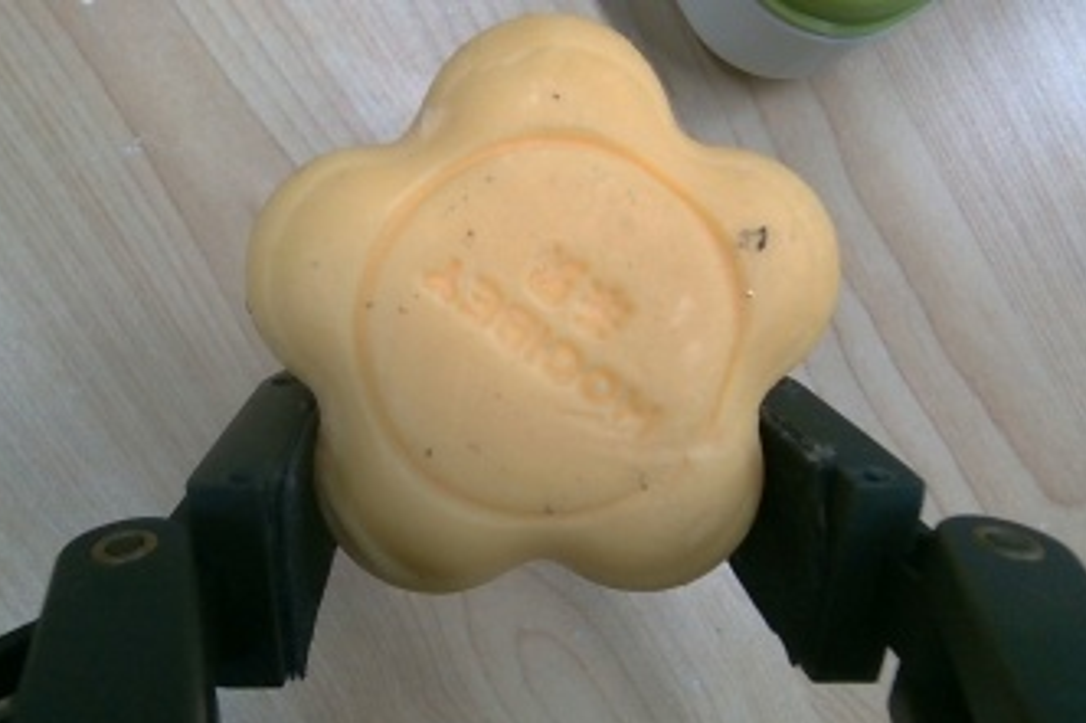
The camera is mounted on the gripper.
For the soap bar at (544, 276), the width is 60mm.
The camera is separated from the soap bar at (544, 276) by 68mm.
